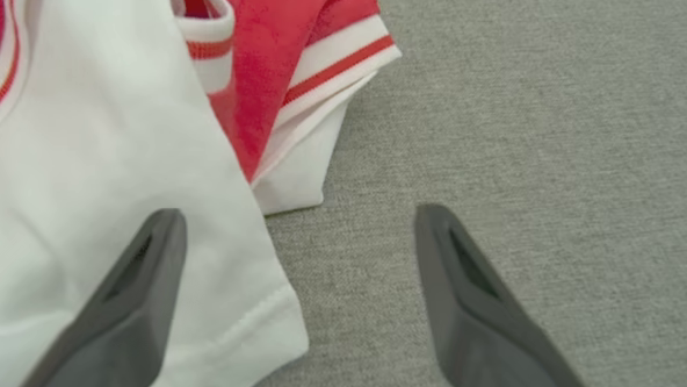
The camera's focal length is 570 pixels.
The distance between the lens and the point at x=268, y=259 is 13 centimeters.
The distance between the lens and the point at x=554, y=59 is 24 centimeters.
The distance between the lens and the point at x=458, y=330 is 9 centimeters.
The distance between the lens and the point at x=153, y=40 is 11 centimeters.
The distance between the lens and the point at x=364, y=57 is 17 centimeters.
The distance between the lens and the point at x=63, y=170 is 12 centimeters.
